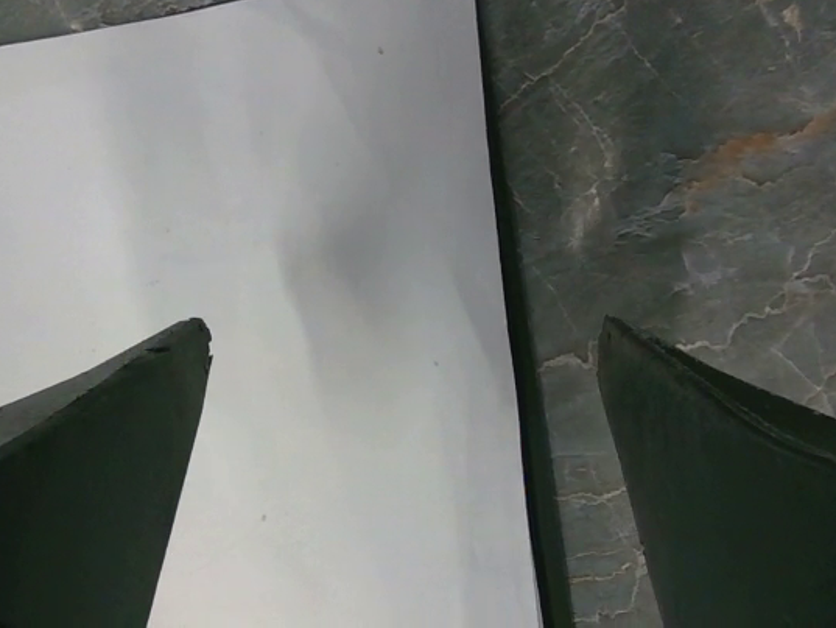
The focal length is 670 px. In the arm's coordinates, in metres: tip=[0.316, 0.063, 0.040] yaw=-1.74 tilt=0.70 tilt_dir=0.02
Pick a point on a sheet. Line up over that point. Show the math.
Sheet: pixel (218, 225)
Going straight down, the gripper lands at: (421, 297)
Offset right in the image ~ -0.056 m
Offset up in the image ~ 0.019 m
Image right, in the arm's axes = (cos(yaw), sin(yaw)) = (cos(-1.74), sin(-1.74)) = (-0.168, -0.986)
Image up, in the arm's axes = (-sin(yaw), cos(yaw)) = (0.986, -0.168)
Move = offset right * image right + offset up * image up = -0.056 * (-0.168, -0.986) + 0.019 * (0.986, -0.168) = (0.028, 0.052) m
Goal = tip + move = (0.316, 0.063) + (0.028, 0.052) = (0.344, 0.115) m
Distance to move = sqrt(0.028**2 + 0.052**2) = 0.059 m
Lined up before moving (within 0.02 m)? 0.059 >= 0.02, so no
